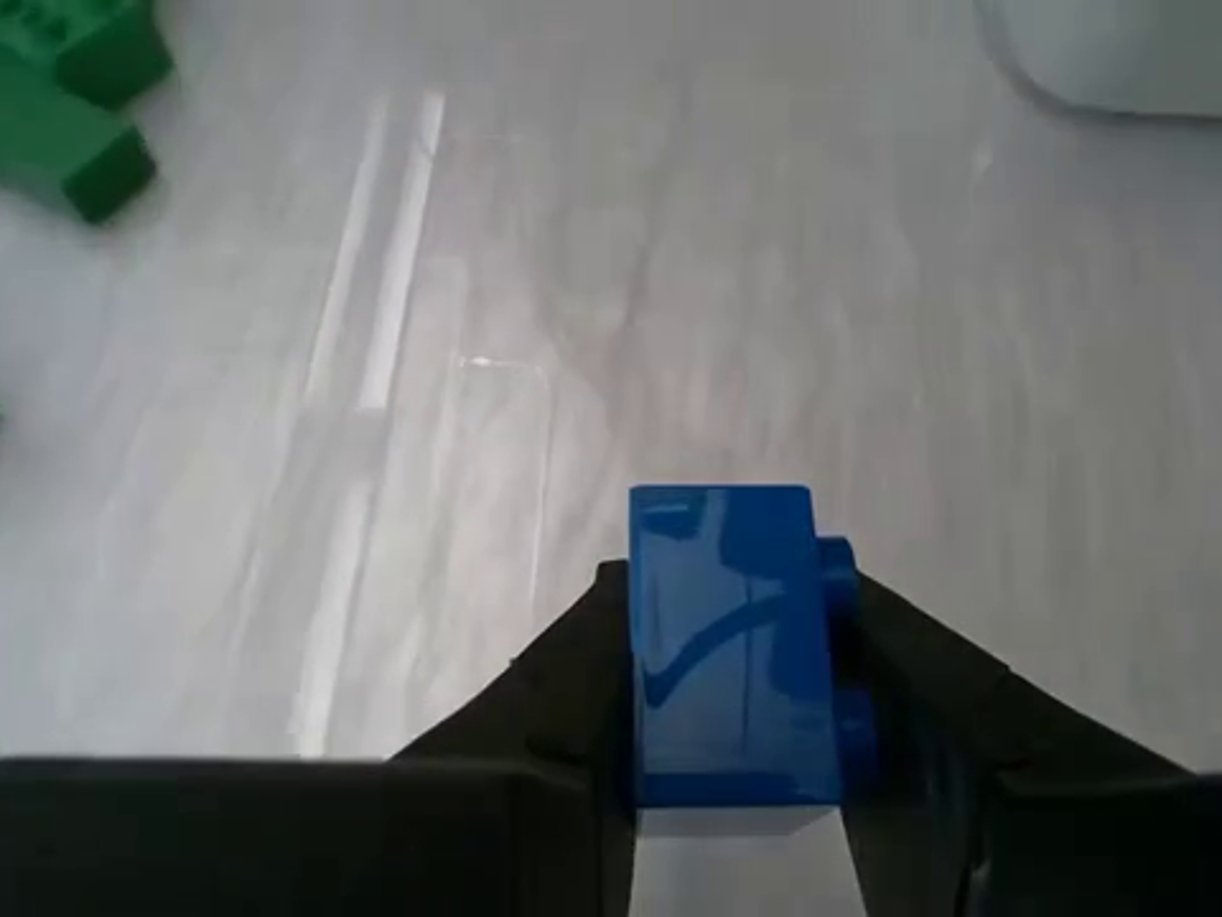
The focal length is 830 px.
How far does the small blue block at (731, 632) extend at its longest in centimeters? Answer in a sentence. Answer: In the real world, the longest dimension of the small blue block at (731, 632) is about 3.3 centimeters.
the depth at the small blue block at (731, 632) in centimeters? Answer in a sentence. Answer: From the viewpoint of this photo, the small blue block at (731, 632) is 8.3 centimeters away.
how wide the small blue block at (731, 632) is in centimeters? Answer in a sentence. Answer: To grasp the small blue block at (731, 632), the gripper must open about 1.9 centimeters.
